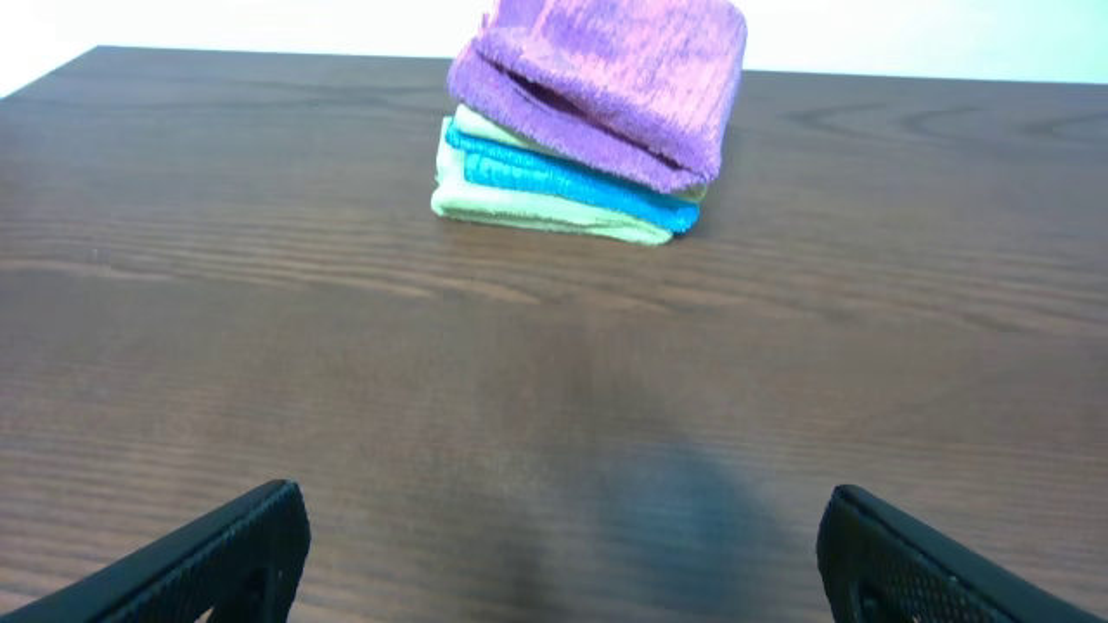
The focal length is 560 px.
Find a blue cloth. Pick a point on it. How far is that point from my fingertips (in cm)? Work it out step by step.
Where the fingertips would meet: at (552, 511), depth ≈ 9.5 cm
Blue cloth: at (509, 166), depth ≈ 33.7 cm
Forward = object depth - fingertip depth = 33.7 - 9.5 = 24.2 cm
Right of the fingertips ≈ -2.8 cm
Down from the fingertips ≈ -12.1 cm
Total distance = √(forward² + right² + down²) = √(24.2² + (-2.8)² + (-12.1)²) = 27.2 cm
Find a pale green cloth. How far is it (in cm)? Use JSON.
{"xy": [471, 123], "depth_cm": 32.5}
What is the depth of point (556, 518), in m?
0.23
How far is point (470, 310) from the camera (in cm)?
31.9
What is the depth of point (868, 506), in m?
0.08
